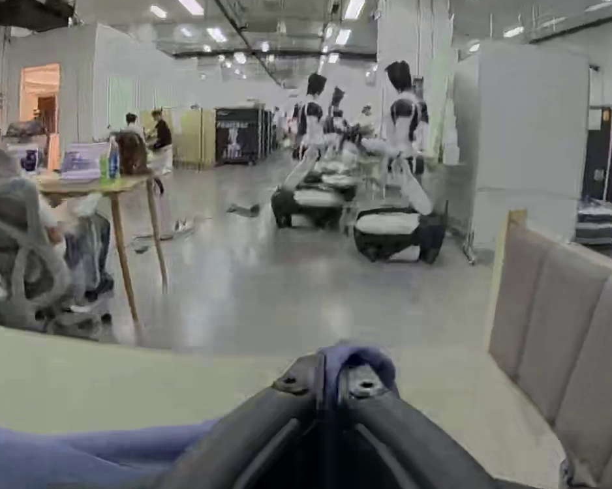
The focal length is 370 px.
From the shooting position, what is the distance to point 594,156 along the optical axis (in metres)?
3.215

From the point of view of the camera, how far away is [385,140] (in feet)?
8.446

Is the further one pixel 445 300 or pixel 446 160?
pixel 446 160

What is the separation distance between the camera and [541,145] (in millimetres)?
2505

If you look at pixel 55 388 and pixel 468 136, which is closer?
pixel 55 388

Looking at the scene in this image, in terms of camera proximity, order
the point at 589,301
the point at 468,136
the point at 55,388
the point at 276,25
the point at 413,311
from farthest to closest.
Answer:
the point at 276,25 → the point at 468,136 → the point at 413,311 → the point at 55,388 → the point at 589,301

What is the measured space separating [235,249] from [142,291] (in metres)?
0.963

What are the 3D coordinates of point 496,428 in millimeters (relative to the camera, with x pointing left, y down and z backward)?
(-358, 371, -609)

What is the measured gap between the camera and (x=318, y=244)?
10.600ft

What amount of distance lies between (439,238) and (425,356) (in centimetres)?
209.4

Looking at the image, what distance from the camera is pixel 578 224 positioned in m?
2.842

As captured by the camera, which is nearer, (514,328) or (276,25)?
(514,328)

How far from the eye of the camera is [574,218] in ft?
8.737

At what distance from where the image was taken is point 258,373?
0.821m

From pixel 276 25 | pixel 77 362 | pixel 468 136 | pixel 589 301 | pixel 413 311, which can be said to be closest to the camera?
pixel 589 301

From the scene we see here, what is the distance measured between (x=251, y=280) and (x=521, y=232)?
204.1cm

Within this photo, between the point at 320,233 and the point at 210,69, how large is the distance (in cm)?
414.2

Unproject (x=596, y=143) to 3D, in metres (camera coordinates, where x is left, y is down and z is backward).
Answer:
(-3.212, -1.046, -3.158)

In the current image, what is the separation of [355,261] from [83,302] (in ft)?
6.321

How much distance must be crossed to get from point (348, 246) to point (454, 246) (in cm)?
92.9

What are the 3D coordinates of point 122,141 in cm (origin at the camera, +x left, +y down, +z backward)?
(106.6, -56.3, -192.3)

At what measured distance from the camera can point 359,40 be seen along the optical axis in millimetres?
5424

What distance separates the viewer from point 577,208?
8.679 feet
